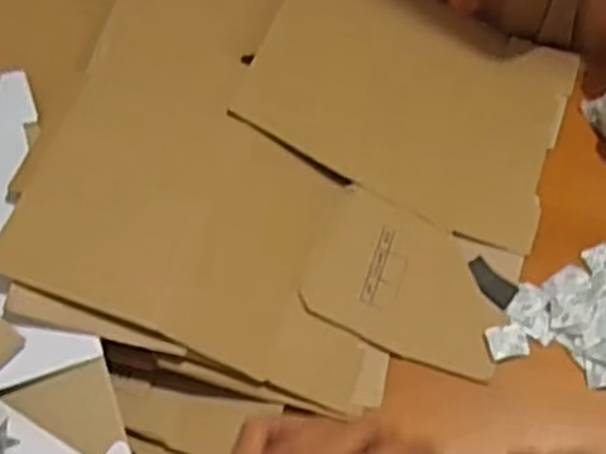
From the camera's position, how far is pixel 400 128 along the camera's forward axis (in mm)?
846

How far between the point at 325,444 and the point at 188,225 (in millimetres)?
353

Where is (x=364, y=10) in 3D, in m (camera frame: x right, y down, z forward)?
(0.065, -0.225, 0.890)

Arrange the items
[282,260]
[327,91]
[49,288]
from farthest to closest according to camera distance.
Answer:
[327,91] → [282,260] → [49,288]

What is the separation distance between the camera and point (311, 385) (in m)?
0.72

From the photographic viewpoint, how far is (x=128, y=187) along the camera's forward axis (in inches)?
28.66

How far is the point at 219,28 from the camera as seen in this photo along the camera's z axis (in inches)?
31.94

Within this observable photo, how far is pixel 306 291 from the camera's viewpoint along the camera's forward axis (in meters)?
0.74

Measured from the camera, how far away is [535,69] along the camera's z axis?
2.982 ft

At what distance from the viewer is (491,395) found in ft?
2.38

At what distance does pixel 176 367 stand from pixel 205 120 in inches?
8.68

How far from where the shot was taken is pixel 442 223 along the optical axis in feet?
2.64

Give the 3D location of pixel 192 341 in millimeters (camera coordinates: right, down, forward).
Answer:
(-88, 93, 697)

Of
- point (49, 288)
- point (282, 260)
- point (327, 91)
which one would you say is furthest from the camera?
point (327, 91)

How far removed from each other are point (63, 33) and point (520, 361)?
526 millimetres

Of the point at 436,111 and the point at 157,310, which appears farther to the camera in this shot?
the point at 436,111

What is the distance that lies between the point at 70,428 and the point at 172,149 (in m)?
0.25

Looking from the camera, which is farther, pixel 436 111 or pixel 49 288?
pixel 436 111

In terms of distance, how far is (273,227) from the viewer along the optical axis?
75.7 centimetres

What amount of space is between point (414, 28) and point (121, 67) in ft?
1.03

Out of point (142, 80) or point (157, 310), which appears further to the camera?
point (142, 80)

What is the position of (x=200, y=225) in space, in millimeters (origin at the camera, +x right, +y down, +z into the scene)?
(-86, -1, 737)

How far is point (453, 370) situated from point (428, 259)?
0.350 ft
